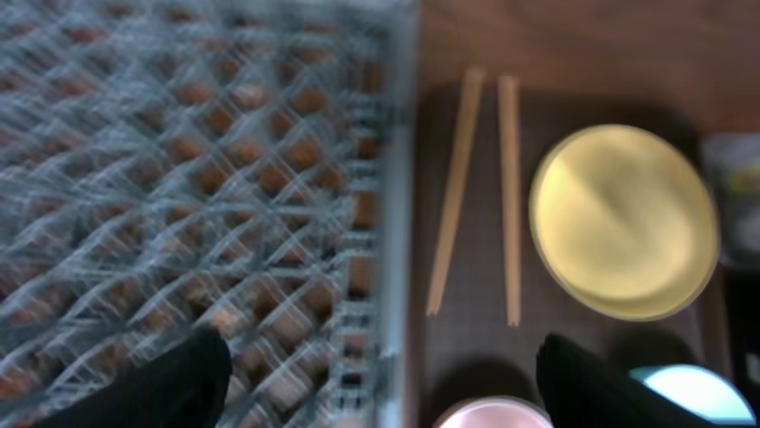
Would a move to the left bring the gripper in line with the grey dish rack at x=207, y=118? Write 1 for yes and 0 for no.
1
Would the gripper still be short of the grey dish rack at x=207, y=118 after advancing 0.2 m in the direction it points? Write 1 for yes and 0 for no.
1
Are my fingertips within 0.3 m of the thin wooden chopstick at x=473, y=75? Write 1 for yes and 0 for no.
0
